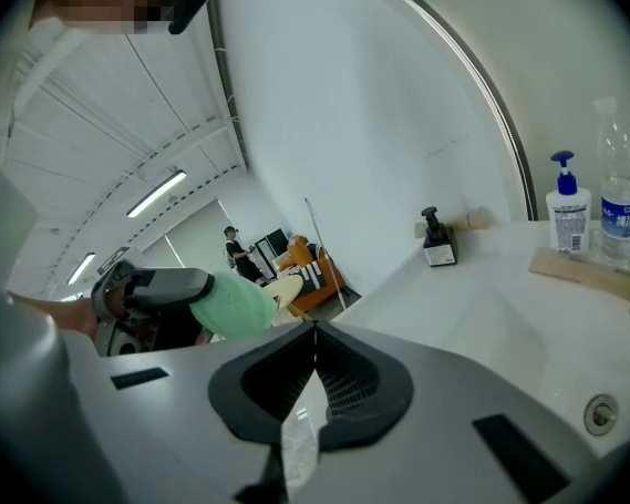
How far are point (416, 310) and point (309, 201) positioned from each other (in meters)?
1.138

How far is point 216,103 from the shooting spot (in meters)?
1.456

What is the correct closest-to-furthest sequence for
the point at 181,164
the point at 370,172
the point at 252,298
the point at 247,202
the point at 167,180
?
the point at 252,298
the point at 370,172
the point at 167,180
the point at 181,164
the point at 247,202

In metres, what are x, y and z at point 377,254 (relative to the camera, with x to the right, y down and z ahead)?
(0.317, 0.013, 0.830)

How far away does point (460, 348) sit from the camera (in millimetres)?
182

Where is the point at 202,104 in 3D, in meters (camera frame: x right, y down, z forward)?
(-1.335, -1.711, 1.342)

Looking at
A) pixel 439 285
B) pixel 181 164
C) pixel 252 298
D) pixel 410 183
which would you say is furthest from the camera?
pixel 181 164

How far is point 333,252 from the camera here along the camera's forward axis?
149.2 cm

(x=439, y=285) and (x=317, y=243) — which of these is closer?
(x=439, y=285)

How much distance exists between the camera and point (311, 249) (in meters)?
1.919

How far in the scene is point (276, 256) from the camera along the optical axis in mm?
3281

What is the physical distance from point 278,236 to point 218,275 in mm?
3219

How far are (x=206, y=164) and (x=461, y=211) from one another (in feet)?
11.640

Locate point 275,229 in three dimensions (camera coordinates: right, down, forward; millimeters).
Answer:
(-849, -468, 3498)

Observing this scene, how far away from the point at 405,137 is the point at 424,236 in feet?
0.883

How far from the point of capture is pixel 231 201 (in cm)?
332.3

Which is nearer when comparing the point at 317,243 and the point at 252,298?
the point at 252,298

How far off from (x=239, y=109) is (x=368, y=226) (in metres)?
2.007

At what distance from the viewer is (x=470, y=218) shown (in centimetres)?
29.0

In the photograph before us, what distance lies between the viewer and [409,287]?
36.0cm

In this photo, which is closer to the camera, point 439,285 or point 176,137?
point 439,285

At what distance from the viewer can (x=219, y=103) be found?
1332mm

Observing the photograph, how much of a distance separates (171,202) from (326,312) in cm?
380.3
